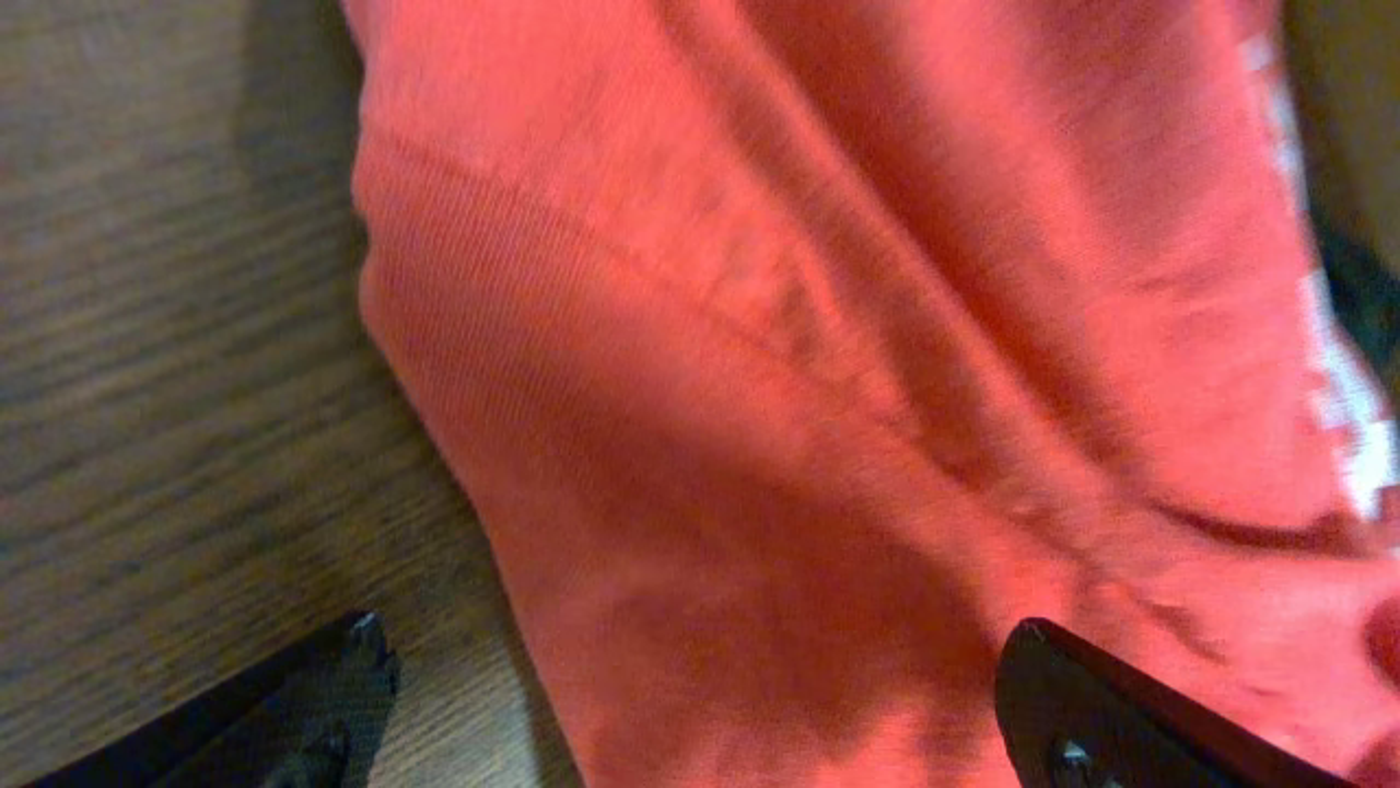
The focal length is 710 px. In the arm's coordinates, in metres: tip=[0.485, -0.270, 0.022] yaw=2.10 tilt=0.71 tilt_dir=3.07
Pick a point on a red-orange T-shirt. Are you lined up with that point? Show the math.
Red-orange T-shirt: pixel (832, 329)
Spot straight below the gripper: (681, 647)
Gap right in the picture ≈ 0.018 m
Gap up in the picture ≈ 0.044 m
Picture right, in the arm's axes = (cos(yaw), sin(yaw)) = (cos(2.10), sin(2.10)) = (-0.505, 0.863)
Picture up, in the arm's axes = (-sin(yaw), cos(yaw)) = (-0.863, -0.505)
Move = gap right · picture right + gap up · picture up = 0.018 · (-0.505, 0.863) + 0.044 · (-0.863, -0.505) = (-0.047, -0.007) m
Goal = tip + move = (0.485, -0.270) + (-0.047, -0.007) = (0.438, -0.277) m
Distance to move = √((-0.047)² + (-0.007)²) = 0.048 m
Lined up (within 0.02 m)? 0.048 ≥ 0.02, so no
